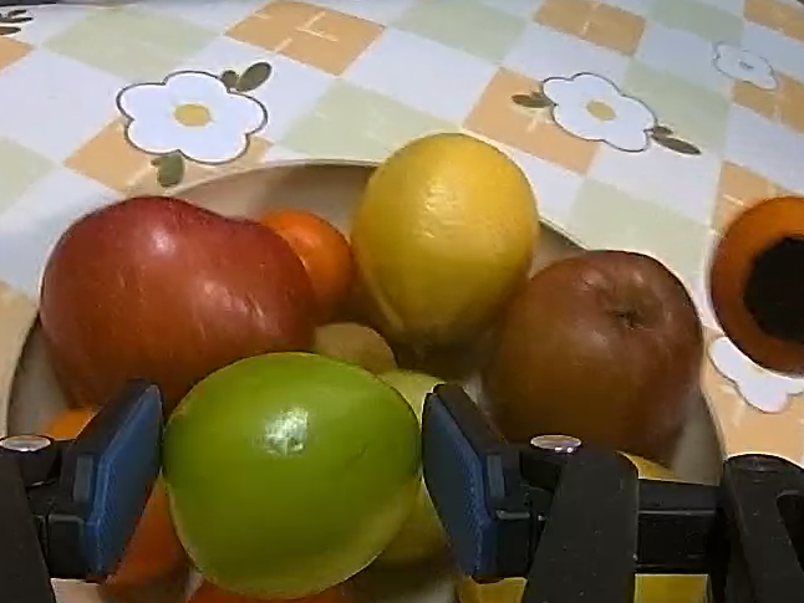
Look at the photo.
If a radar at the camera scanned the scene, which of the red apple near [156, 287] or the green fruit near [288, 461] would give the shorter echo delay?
the green fruit
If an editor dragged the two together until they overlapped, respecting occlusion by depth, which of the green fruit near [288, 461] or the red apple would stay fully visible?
the green fruit
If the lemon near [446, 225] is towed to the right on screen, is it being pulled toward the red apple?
no
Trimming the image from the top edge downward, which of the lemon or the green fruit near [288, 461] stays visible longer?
the green fruit
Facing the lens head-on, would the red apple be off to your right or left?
right
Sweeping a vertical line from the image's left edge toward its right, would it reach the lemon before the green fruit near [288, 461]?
no
